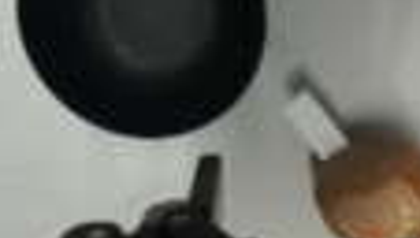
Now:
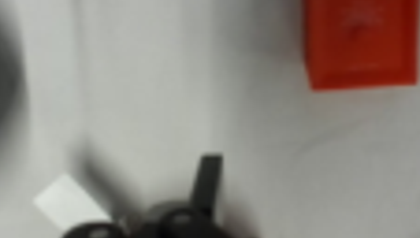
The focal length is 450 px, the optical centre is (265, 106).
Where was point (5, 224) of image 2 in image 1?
[227, 138]
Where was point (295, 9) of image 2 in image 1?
out of view
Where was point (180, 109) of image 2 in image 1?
[382, 45]
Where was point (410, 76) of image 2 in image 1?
out of view
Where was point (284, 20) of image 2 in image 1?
out of view
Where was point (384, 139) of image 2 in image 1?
out of view
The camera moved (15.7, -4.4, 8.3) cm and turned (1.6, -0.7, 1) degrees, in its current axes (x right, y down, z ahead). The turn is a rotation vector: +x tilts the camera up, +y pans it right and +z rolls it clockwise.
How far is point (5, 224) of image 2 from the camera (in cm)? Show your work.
Same point in image 1: (227, 138)
Lens distortion: small
With the camera's turn undone = (227, 138) rotated by (-1.6, 0.7, -1) degrees = (233, 151)
Shift in x = 233 - 5 = 228 px
Pixels from centre = 233 - 265 = -32 px
Depth = (focal length · move right - pixels from centre · move ahead) / shift = (450 · 15.7 - (-32) · 8.3) / 228 = (7065 - (-265.6)) / 228 = 7330.6 / 228 = 32.2 cm
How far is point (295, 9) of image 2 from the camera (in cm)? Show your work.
Same point in image 1: out of view, so can't triangulate
Depth by eye ≈ 27.2 cm
